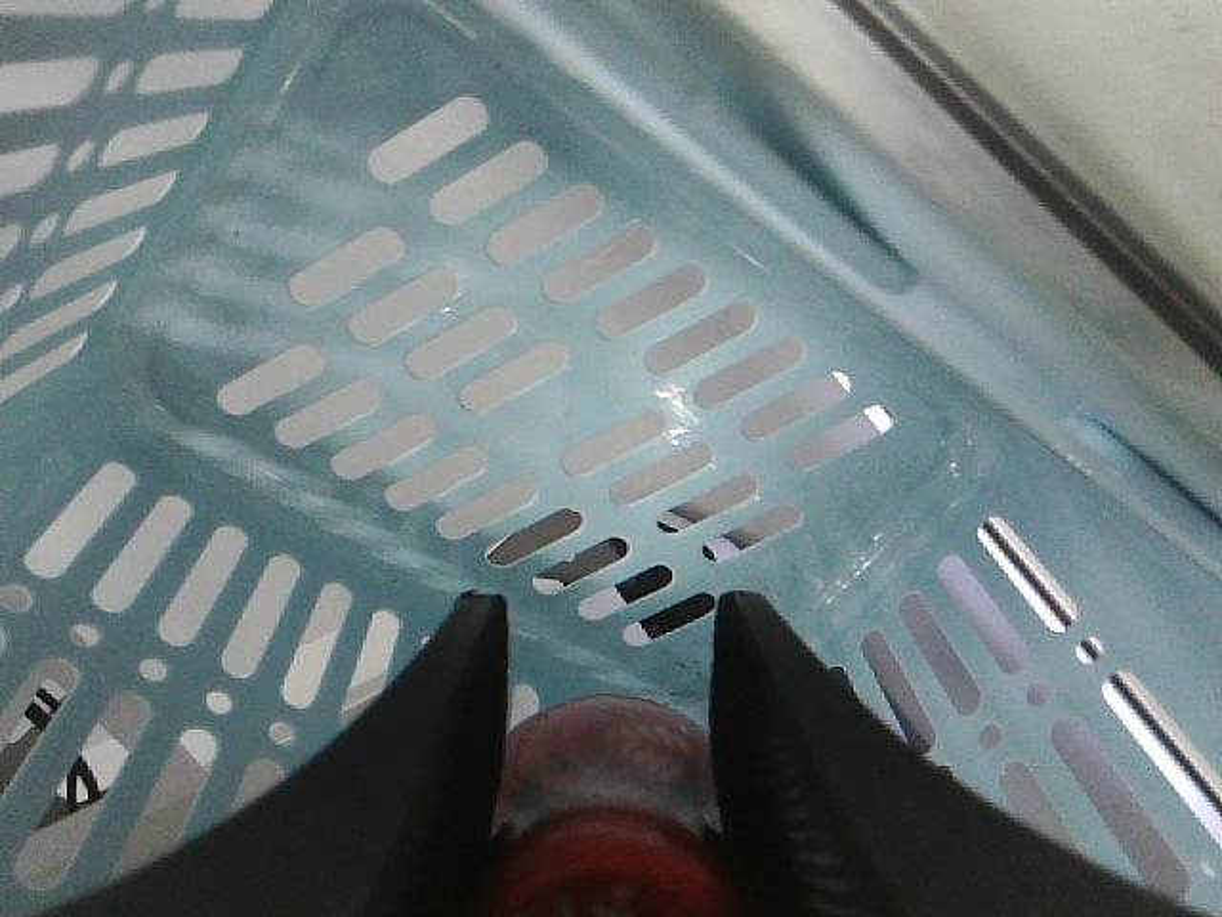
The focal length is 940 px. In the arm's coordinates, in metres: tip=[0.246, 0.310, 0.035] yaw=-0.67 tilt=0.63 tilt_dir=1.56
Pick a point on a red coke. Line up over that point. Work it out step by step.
Red coke: pixel (608, 856)
Where the gripper would land: (616, 666)
Gap right in the picture ≈ 0.012 m
Gap up in the picture ≈ -0.013 m
Picture right, in the arm's axes = (cos(yaw), sin(yaw)) = (cos(-0.67), sin(-0.67)) = (0.784, -0.621)
Picture up, in the arm's axes = (-sin(yaw), cos(yaw)) = (0.621, 0.784)
Move = gap right × picture right + gap up × picture up = 0.012 × (0.784, -0.621) + (-0.013) × (0.621, 0.784) = (0.001, -0.018) m
Target = tip + move = (0.246, 0.310) + (0.001, -0.018) = (0.247, 0.292) m
Distance to move = √(0.001² + (-0.018)²) = 0.018 m
Already lined up (within 0.02 m)? 0.018 < 0.02, so yes
